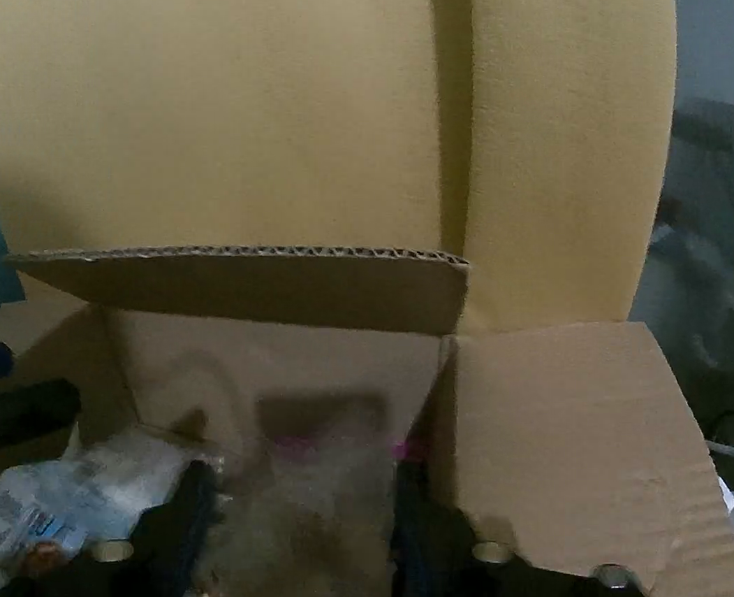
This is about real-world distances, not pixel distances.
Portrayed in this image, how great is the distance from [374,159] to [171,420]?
0.869ft

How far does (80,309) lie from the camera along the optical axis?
0.277 meters

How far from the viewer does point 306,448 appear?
289 millimetres

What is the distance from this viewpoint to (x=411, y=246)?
0.264 meters

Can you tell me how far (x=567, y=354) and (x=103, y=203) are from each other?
0.286 m

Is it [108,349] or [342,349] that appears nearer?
[342,349]

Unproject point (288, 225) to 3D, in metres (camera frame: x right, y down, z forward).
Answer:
(-0.047, -0.045, 0.257)

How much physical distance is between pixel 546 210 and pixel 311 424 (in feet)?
0.701

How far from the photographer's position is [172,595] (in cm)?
5.7

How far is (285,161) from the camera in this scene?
239 mm

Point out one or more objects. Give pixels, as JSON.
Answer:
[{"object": "blurred translucent packet", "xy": [309, 568]}]

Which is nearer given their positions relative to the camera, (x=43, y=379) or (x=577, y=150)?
(x=577, y=150)

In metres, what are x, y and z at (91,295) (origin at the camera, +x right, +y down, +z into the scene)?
(-0.187, -0.007, 0.252)

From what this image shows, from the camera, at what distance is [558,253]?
0.647 feet

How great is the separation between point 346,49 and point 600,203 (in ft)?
0.492

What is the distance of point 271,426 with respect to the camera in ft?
1.007

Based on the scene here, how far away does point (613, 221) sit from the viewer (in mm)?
179
